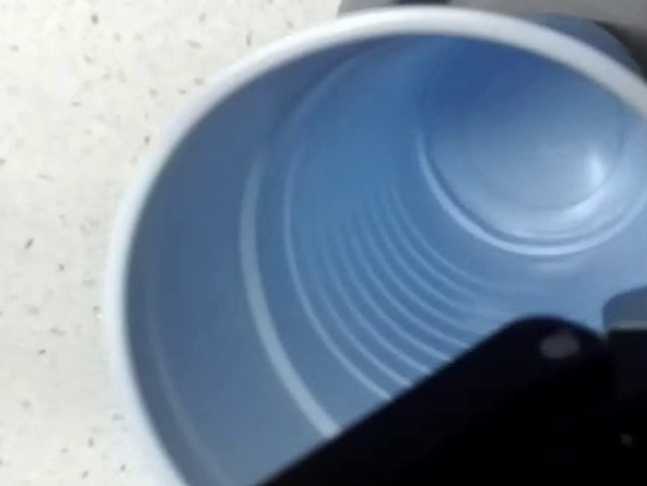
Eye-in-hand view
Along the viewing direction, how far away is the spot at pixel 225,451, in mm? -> The spot at pixel 225,451 appears at a camera distance of 178 mm.
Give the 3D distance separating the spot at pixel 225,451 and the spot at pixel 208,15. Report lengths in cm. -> The actual distance between the spot at pixel 225,451 and the spot at pixel 208,15 is close to 14 cm.
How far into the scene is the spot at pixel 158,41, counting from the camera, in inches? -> The spot at pixel 158,41 is at a depth of 11 in.
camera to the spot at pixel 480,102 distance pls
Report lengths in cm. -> In this image, the depth of the spot at pixel 480,102 is roughly 23 cm.
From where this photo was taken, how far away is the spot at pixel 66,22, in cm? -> The spot at pixel 66,22 sits 29 cm from the camera.
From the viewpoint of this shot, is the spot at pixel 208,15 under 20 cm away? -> no
